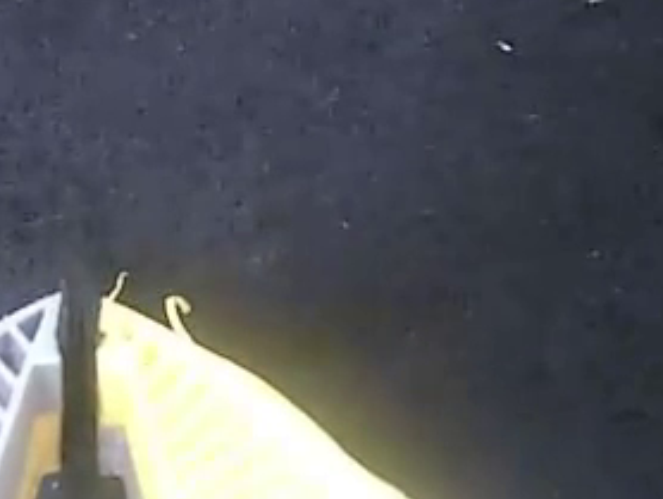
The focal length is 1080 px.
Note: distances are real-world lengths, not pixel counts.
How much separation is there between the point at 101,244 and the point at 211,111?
22mm

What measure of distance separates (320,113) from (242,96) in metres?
0.01

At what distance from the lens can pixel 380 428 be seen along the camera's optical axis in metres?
0.14

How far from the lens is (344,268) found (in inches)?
5.37

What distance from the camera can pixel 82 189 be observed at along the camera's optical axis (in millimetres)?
131

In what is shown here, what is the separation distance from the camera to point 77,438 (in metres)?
0.12

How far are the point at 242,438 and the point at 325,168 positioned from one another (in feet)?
0.14

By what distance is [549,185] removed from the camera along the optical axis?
0.14 meters

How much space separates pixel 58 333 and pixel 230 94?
1.48 inches

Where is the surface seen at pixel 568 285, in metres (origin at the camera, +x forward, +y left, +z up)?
(0.141, -0.029, -0.004)

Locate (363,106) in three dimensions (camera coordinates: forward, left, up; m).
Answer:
(0.137, -0.004, 0.018)

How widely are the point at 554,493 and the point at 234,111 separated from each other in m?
0.06

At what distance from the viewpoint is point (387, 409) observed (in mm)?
138

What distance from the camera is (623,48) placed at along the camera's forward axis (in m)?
0.14

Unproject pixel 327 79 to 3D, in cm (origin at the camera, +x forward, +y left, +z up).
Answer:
(13.6, 0.0, 2.1)

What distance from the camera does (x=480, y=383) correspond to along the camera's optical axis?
0.14 meters

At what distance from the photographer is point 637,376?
0.14 meters

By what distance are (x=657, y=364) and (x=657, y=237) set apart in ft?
0.05
